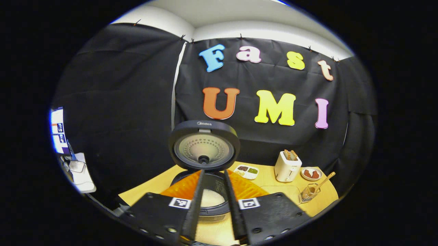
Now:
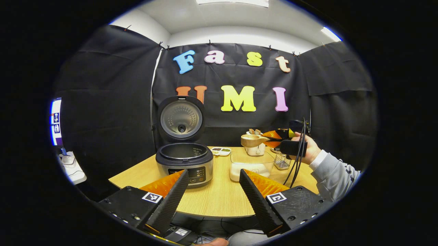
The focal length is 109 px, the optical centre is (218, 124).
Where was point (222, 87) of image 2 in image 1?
[258, 92]
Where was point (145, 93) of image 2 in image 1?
[166, 92]
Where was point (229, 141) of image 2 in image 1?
[258, 158]
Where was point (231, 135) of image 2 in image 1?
[262, 150]
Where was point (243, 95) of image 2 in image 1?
[281, 104]
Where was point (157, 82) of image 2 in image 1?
[181, 80]
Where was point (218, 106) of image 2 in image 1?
[251, 116]
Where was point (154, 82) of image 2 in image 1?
[177, 80]
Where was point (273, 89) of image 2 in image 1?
[316, 100]
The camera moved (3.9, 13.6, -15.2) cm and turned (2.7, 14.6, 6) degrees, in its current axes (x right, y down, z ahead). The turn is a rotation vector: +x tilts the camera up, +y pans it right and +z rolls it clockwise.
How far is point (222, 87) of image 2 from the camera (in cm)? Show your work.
Same point in image 1: (258, 92)
Lens distortion: too large to triangulate
Depth by eye ~ 97.8 cm
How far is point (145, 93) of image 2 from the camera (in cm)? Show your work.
Same point in image 1: (166, 92)
Lens distortion: too large to triangulate
Depth by eye ~ 86.8 cm
